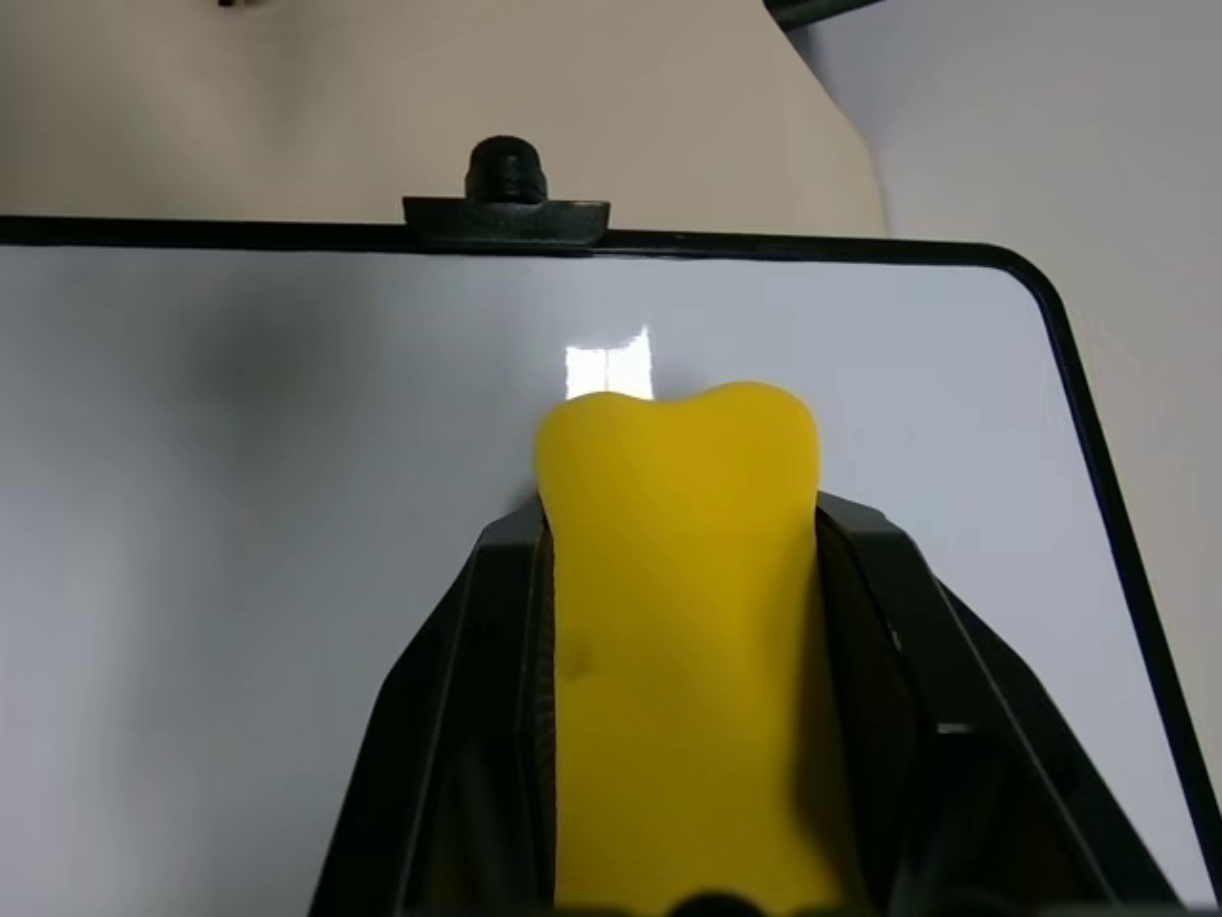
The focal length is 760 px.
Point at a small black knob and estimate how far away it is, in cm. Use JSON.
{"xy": [506, 170], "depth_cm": 11.8}
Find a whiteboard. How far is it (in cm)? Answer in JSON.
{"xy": [260, 449], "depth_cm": 10.3}
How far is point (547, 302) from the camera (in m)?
0.12
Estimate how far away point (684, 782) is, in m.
0.08
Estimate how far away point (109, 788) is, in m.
0.09
